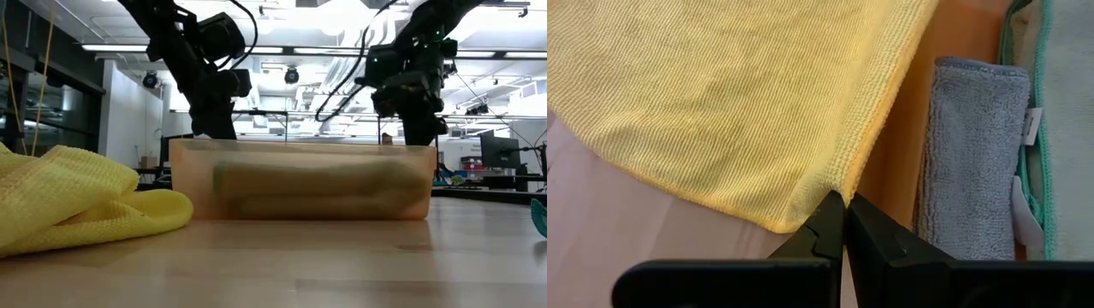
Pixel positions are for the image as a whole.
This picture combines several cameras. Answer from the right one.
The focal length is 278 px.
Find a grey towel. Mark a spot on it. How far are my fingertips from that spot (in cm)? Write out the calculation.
Where the fingertips would meet: pixel (848, 205), depth ≈ 11.0 cm
Grey towel: pixel (974, 154), depth ≈ 15.6 cm
Ahead = object depth - fingertip depth = 15.6 - 11.0 = 4.6 cm
Right of the fingertips ≈ 7.6 cm
Down from the fingertips ≈ -2.0 cm
Distance = sqrt(ahead^2 + right^2 + down^2) = sqrt(4.6^2 + 7.6^2 + (-2.0)^2) = 9.1 cm
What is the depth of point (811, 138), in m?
0.176
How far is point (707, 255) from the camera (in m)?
0.167
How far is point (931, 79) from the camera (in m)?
0.162
